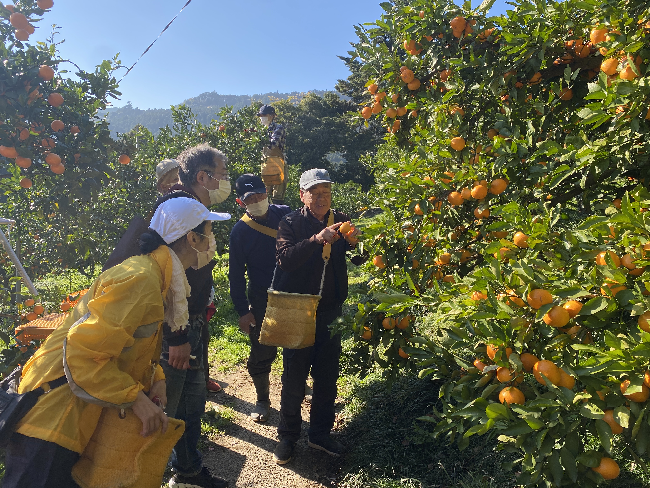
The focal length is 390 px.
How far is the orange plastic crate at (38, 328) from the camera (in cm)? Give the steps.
Endpoints: (16, 336), (67, 316)
True size: about 37.0 cm
Size in the image = sqrt((67 - 16)^2 + (336 - 316)^2) = 55 px
Depth = focal length * true size / size in the image = 390 * 37.0 / 55 = 262.4 cm
